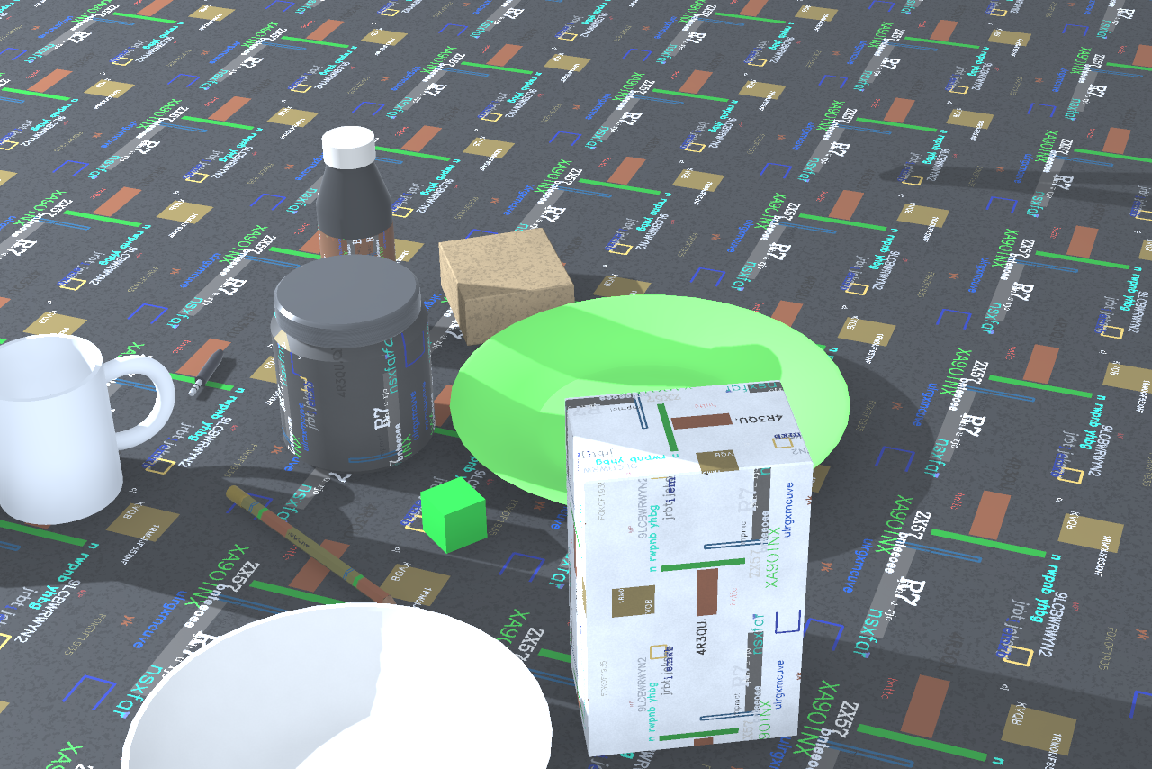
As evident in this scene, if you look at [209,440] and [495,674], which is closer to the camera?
[495,674]

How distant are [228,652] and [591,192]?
54.5cm

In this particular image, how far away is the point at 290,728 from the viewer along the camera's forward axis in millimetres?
915

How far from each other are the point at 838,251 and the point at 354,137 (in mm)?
340

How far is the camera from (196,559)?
103.0 cm

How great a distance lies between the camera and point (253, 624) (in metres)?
0.927

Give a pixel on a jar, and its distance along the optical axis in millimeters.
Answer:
(353, 364), 1046 millimeters

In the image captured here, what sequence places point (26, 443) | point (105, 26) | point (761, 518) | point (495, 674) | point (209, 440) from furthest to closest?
1. point (105, 26)
2. point (209, 440)
3. point (26, 443)
4. point (495, 674)
5. point (761, 518)

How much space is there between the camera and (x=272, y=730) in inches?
35.92

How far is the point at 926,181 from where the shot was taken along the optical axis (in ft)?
4.508

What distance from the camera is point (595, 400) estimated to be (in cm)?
87.0

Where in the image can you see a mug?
[67, 427]

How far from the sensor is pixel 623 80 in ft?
4.996

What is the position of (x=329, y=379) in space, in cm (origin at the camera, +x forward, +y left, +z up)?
(105.2, 13.0, 0.3)

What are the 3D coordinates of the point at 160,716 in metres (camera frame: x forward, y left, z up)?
(0.885, 0.185, -0.148)

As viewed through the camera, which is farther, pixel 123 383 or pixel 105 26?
pixel 105 26

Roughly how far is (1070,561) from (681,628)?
0.256 meters

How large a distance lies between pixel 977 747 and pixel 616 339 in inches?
14.78

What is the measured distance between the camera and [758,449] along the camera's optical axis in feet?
2.743
